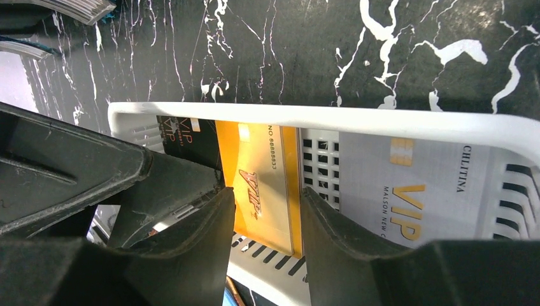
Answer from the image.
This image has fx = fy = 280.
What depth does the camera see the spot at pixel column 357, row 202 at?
13.1 centimetres
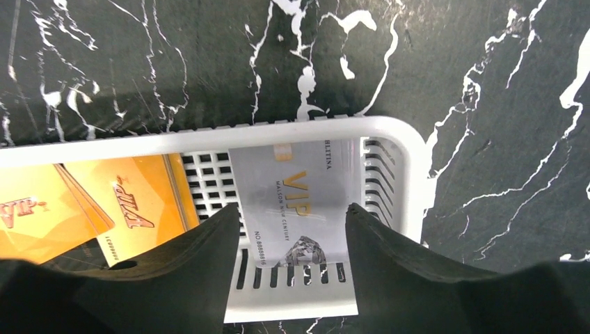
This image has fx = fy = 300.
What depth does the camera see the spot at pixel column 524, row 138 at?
15.5 centimetres
